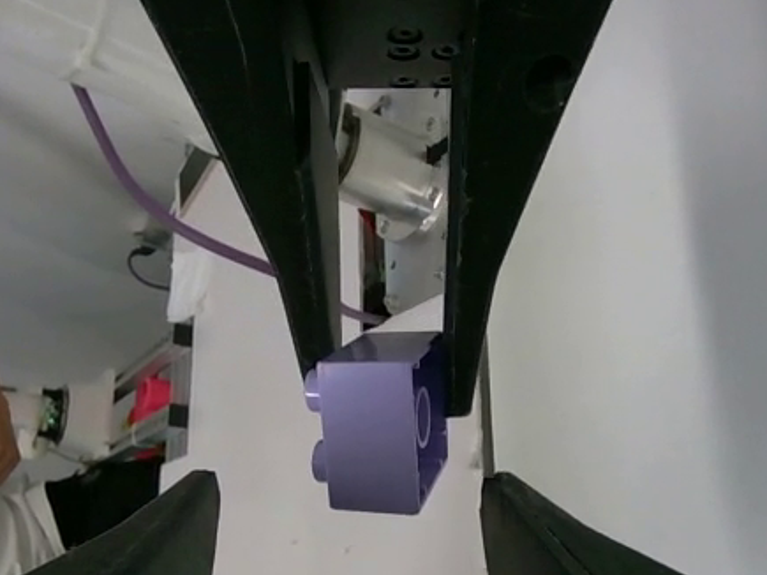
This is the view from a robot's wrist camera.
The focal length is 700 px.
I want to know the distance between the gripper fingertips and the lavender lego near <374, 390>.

~2.6 cm

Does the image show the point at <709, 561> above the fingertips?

no

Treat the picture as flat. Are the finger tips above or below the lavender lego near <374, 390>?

below

